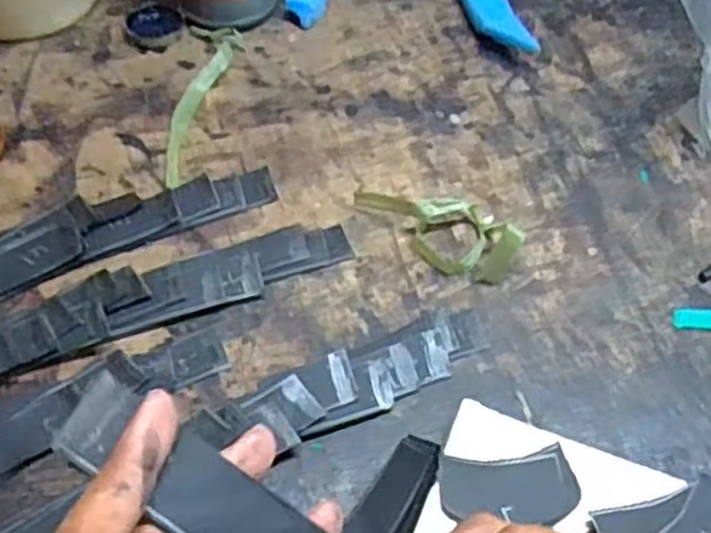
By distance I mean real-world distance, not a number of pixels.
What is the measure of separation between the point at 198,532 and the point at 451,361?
226 mm

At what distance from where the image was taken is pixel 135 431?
0.230 meters

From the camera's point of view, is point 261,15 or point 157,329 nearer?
point 157,329

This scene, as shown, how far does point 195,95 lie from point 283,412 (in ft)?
0.802

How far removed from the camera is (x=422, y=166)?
530 mm

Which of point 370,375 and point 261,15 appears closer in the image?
point 370,375

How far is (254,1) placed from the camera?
59.9cm

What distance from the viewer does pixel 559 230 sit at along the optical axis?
500 millimetres

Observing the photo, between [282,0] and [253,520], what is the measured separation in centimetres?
46.2

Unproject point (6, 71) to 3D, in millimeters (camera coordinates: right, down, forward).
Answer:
(-239, -134, 580)

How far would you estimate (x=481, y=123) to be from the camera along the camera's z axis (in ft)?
1.819

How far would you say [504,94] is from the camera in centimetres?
56.9

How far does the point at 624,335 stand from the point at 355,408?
15.6cm

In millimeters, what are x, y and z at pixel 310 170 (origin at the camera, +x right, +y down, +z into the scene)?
(-28, -60, 527)

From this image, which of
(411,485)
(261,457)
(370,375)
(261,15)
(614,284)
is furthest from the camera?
(261,15)

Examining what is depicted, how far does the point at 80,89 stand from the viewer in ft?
1.874

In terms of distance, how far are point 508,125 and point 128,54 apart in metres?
0.270

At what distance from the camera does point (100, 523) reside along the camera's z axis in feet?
0.712

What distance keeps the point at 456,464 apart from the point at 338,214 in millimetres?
188

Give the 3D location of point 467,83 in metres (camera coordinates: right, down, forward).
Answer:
(0.077, -0.125, 0.576)

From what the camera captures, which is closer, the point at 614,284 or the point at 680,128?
the point at 614,284

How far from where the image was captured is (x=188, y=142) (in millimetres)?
536

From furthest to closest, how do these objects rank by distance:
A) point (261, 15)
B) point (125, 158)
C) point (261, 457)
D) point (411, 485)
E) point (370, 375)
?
point (261, 15), point (125, 158), point (370, 375), point (411, 485), point (261, 457)
